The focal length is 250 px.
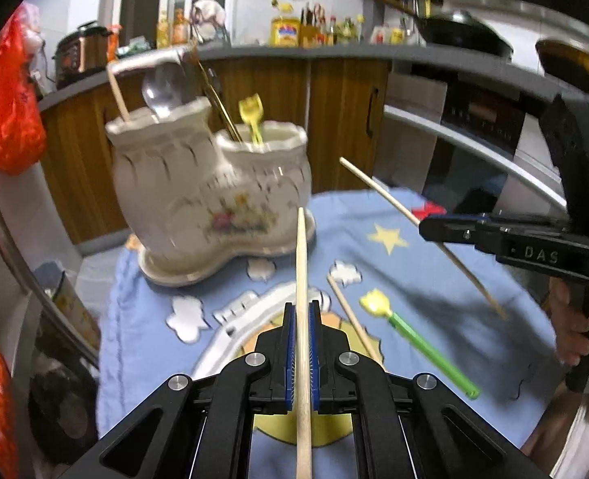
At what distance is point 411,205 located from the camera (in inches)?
13.76

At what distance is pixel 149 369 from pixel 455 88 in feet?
2.153

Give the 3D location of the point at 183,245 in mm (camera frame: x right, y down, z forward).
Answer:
(-88, 4, 184)

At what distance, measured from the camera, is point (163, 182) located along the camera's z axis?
0.486 feet

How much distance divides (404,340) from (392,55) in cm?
63.0

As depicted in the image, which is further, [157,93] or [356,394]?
[157,93]

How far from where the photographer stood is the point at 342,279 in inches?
9.23

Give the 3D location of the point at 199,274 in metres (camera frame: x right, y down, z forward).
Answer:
(-0.082, 0.030, 0.204)

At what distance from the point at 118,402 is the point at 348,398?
17.2cm

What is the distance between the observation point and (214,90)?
19.7 cm

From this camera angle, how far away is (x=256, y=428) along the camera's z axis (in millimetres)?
126

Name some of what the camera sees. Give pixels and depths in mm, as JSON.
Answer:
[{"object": "wooden chopstick", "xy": [301, 265], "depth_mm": 147}, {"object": "green-handled yellow fork", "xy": [421, 342], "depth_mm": 172}, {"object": "white ceramic two-pot utensil holder", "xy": [205, 196], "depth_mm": 172}]

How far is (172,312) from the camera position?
0.632 feet

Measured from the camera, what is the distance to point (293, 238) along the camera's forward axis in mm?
241

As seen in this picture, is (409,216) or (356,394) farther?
(409,216)

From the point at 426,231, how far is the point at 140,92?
99.3cm

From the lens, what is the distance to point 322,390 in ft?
0.215

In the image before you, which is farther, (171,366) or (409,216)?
(409,216)
